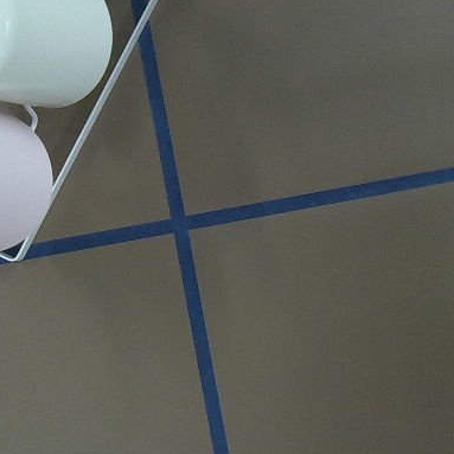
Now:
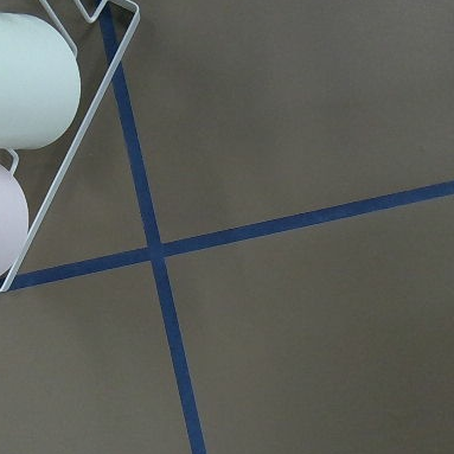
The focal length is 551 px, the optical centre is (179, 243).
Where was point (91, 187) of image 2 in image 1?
[113, 154]
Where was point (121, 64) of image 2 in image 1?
[149, 23]
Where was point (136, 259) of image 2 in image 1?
[159, 231]
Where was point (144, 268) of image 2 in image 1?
[166, 241]
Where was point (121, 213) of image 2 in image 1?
[144, 183]
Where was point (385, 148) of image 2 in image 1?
[425, 124]
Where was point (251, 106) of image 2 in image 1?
[285, 73]
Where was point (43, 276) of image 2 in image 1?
[60, 246]
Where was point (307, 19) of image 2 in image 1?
out of view
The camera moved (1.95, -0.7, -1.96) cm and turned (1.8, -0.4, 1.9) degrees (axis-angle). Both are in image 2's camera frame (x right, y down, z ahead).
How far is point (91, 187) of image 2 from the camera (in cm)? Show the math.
In image 1: (113, 154)
Lens distortion: small
Without the rotation = (113, 154) rotated by (-1.8, 0.4, -1.9) degrees = (115, 174)
Shift in x = 115 - 91 = 24 px
Pixels from centre = 115 - 179 = -64 px
Depth = (focal length * move right - pixels from centre * move ahead) / shift = (551 * 1.95 - (-64) * (-1.96)) / 24 = (1074.45 - 125.44) / 24 = 949.01 / 24 = 39.5 cm
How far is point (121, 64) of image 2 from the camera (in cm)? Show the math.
In image 1: (149, 23)
Lens distortion: small
Without the rotation = (149, 23) rotated by (-1.8, 0.4, -1.9) degrees = (146, 44)
Shift in x = 146 - 121 = 25 px
Pixels from centre = 146 - 179 = -33 px
Depth = (focal length * move right - pixels from centre * move ahead) / shift = (551 * 1.95 - (-33) * (-1.96)) / 25 = (1074.45 - 64.68) / 25 = 1009.77 / 25 = 40.4 cm
